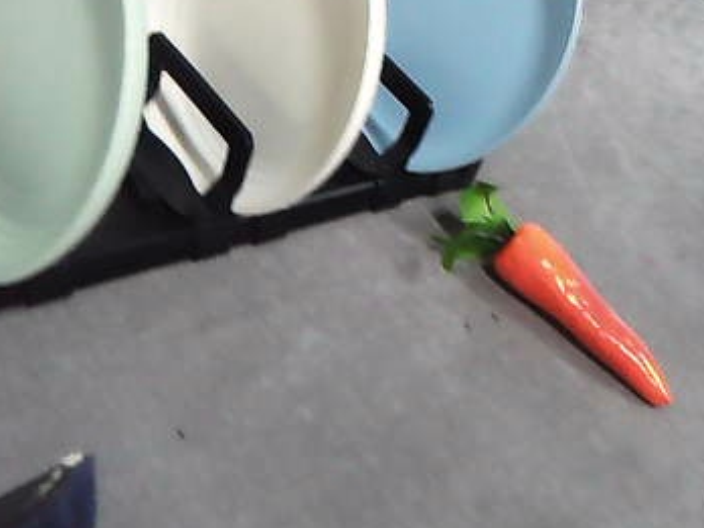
- Please identify which of the spot at pixel [158, 130] and the spot at pixel [304, 407] is nearest the camera.
- The spot at pixel [304, 407].
- Which has more distance from the camera: the spot at pixel [468, 512] or the spot at pixel [211, 274]?
- The spot at pixel [211, 274].
- In three-dimensional space, how far apart are the spot at pixel [468, 512] and the spot at pixel [158, 130]?
- Approximately 0.296 meters.
- If you measured from the camera, would the spot at pixel [94, 83] or the spot at pixel [142, 298] be closer?
- The spot at pixel [94, 83].
- Let me know the depth of the spot at pixel [98, 518].
- Approximately 0.403 meters.
- Please give distance of the spot at pixel [94, 83] from the spot at pixel [211, 274].
- Approximately 0.135 meters.
